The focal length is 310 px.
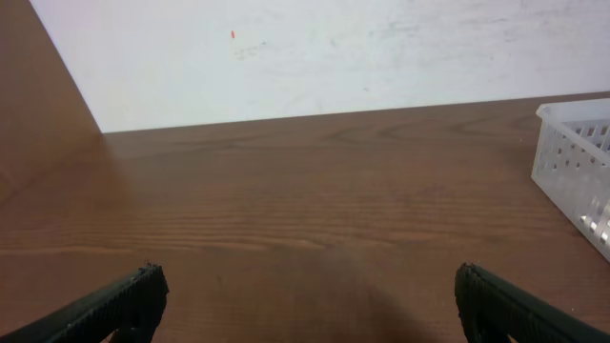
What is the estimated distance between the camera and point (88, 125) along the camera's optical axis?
25.96 inches

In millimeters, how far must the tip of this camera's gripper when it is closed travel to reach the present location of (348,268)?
215

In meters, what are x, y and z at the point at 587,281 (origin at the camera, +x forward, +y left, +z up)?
(0.254, -0.233, -0.091)

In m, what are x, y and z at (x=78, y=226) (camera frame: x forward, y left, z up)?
(0.411, 0.306, -0.073)

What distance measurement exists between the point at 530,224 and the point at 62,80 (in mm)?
799

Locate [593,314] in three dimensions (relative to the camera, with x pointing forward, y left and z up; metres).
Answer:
(0.232, -0.216, -0.108)

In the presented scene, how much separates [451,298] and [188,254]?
10.46 inches

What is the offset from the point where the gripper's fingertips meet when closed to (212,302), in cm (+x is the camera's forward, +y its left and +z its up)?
(19.0, 8.7, -8.7)

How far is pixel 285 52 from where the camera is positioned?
21.74 inches

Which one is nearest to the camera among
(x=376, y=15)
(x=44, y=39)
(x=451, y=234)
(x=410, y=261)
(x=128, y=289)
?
(x=128, y=289)

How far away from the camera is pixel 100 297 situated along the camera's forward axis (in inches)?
2.76

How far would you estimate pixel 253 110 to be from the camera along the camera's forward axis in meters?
0.624

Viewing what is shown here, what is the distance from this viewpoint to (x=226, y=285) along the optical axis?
0.984ft

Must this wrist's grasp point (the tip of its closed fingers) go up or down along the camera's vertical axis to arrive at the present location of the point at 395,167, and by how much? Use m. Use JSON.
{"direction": "up", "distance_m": 0.041}

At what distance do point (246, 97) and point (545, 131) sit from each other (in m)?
0.480

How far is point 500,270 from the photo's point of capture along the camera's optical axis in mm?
274

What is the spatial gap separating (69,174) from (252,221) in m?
0.396

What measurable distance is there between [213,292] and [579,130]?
425mm

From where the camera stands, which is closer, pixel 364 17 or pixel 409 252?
pixel 409 252

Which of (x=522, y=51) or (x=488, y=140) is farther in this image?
(x=522, y=51)

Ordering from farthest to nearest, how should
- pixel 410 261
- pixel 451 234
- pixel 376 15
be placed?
pixel 376 15, pixel 451 234, pixel 410 261

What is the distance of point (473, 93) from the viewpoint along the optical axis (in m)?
0.562

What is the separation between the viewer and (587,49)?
508 mm

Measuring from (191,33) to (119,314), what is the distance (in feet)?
1.893

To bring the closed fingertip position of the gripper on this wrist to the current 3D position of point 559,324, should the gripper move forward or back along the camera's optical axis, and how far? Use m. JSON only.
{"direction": "back", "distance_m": 0.037}

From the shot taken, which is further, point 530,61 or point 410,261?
point 530,61

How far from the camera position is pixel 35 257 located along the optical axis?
14.52 inches
